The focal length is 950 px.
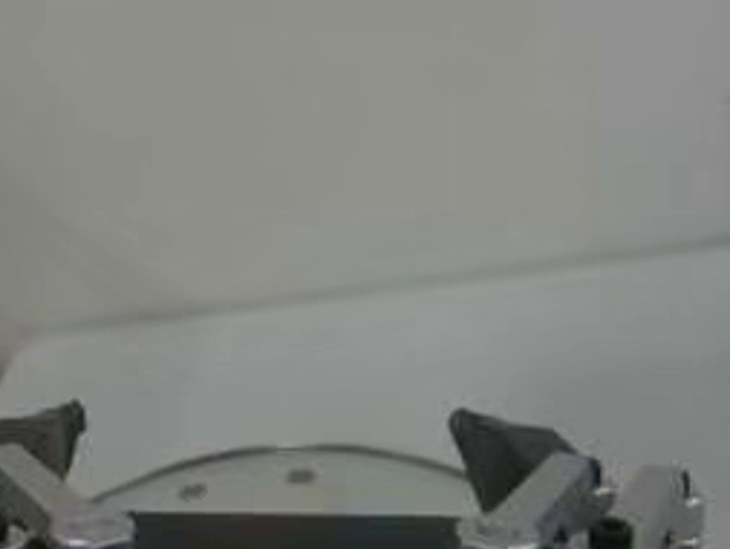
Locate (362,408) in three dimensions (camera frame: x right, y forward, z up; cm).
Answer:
(-0.4, 55.1, -7.5)

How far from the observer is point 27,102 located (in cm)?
63.7

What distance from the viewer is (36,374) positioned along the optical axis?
625 mm

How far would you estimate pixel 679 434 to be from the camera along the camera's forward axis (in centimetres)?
50.0

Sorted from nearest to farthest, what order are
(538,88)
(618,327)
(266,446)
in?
(266,446) → (618,327) → (538,88)

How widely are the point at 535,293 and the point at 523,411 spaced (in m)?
0.149

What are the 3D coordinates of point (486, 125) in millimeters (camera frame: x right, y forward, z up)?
(82, 669, 104)

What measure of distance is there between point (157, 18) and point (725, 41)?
38.2cm

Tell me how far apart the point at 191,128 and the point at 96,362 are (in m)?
0.174

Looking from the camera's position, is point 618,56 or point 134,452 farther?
point 618,56

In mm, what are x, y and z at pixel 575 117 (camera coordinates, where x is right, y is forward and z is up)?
(142, 671, 109)

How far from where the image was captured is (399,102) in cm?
65.8

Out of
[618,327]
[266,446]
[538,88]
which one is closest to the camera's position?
[266,446]

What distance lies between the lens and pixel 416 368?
1.926ft

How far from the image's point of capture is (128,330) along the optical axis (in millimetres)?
670

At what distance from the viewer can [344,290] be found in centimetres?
70.5

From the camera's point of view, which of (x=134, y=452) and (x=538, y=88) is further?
(x=538, y=88)

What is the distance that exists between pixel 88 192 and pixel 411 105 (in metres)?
0.238

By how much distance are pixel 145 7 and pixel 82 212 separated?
0.513 feet

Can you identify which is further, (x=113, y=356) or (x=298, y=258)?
(x=298, y=258)

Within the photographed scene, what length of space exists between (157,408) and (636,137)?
37.3cm

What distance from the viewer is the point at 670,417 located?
51.4cm

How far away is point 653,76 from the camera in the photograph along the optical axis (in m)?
0.664
